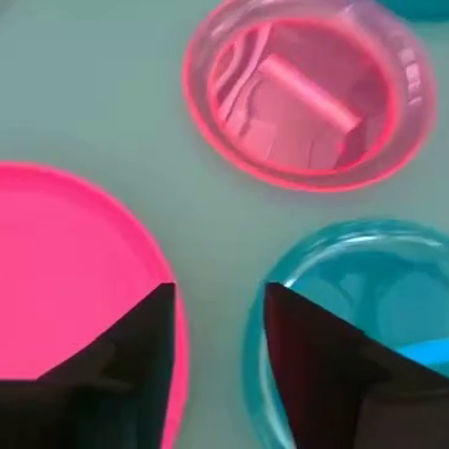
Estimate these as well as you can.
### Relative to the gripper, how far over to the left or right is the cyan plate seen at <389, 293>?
right 10 cm

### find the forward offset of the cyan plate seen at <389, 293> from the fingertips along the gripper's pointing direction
around 9 cm

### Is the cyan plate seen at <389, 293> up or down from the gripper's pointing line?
down

